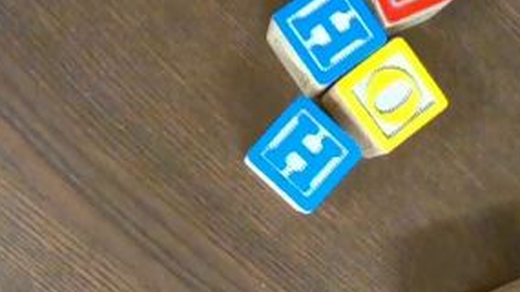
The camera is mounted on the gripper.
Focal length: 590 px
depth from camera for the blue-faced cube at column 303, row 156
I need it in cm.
20.5
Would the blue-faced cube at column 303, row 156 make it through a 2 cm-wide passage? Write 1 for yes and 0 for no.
0
